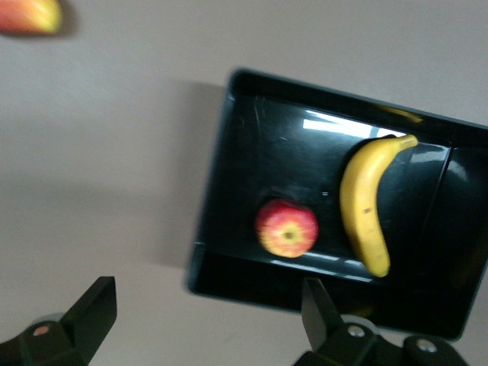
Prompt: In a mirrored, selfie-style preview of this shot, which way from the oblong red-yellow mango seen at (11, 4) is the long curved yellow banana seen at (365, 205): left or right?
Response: left

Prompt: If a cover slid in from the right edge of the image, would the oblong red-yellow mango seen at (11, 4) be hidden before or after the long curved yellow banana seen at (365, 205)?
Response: after

